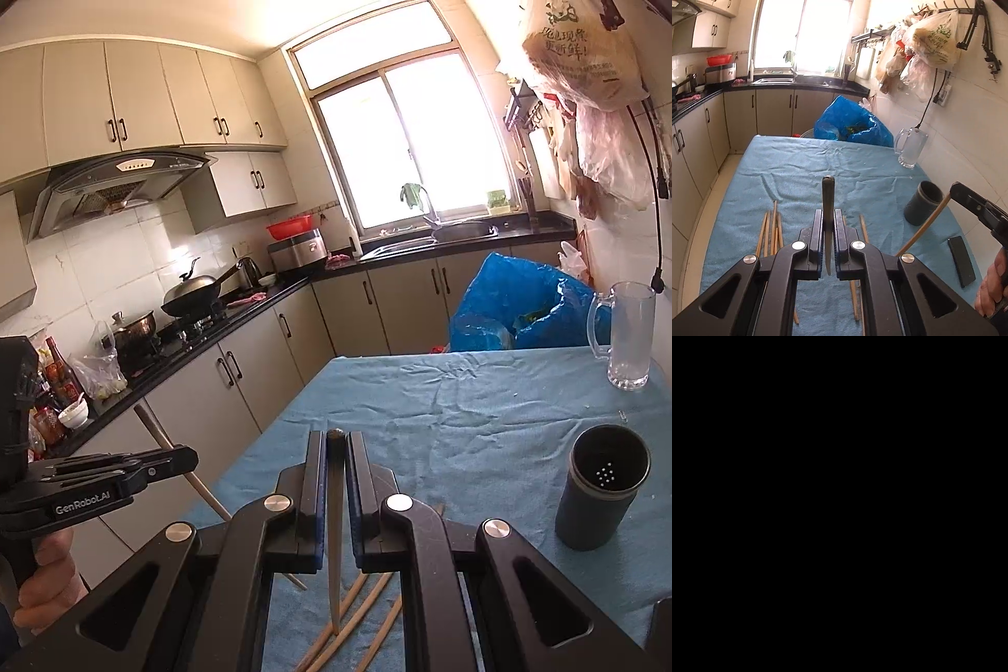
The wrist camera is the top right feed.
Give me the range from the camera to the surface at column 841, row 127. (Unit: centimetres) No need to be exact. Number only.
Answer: 91
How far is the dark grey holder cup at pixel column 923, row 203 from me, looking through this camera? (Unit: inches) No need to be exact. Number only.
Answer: 13
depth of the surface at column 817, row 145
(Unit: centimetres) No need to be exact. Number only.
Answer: 59
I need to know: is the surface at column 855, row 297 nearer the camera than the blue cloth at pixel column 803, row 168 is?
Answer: Yes.
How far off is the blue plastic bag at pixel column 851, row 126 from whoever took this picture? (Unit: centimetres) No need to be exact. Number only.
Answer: 94
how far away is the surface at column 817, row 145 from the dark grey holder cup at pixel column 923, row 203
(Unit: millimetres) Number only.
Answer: 417
